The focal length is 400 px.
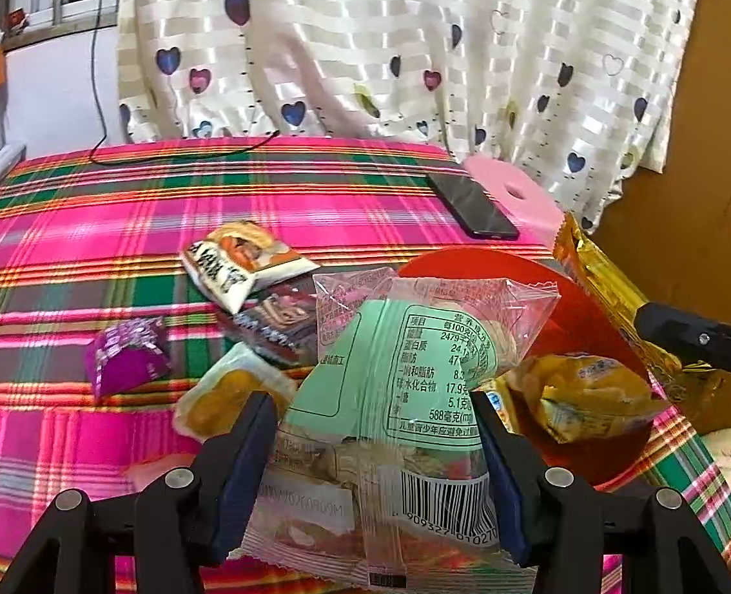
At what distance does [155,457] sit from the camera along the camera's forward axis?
0.197 metres

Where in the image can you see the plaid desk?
[11, 447]

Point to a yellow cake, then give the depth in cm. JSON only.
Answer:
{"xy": [224, 402], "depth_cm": 21.7}

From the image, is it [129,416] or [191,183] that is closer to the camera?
[129,416]

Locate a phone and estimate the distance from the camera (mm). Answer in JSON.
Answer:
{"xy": [469, 204], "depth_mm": 502}

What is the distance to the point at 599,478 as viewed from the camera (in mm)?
186

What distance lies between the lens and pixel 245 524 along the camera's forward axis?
7.7 centimetres

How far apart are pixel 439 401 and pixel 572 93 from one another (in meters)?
0.965

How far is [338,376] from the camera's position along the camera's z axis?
10.9cm

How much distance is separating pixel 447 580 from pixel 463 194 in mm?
506

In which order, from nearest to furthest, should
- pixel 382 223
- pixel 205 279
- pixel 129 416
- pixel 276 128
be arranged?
pixel 129 416, pixel 205 279, pixel 382 223, pixel 276 128

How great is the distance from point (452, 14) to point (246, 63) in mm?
407

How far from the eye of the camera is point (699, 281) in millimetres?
724

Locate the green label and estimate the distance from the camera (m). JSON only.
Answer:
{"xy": [399, 402], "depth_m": 0.102}

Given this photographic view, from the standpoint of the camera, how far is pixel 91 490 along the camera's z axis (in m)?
0.169

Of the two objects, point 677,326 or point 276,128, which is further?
point 276,128

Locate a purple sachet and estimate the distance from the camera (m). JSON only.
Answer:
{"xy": [128, 353], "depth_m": 0.212}

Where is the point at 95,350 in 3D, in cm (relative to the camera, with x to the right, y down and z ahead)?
(-17.8, 3.5, 21.5)

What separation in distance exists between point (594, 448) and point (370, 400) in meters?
0.197

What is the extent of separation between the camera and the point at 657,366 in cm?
15.7

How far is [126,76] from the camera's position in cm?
52.1

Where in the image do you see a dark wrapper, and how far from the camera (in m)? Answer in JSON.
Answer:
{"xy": [277, 317], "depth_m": 0.269}

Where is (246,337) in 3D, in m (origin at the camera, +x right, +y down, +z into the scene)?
(-0.078, 0.027, 0.253)
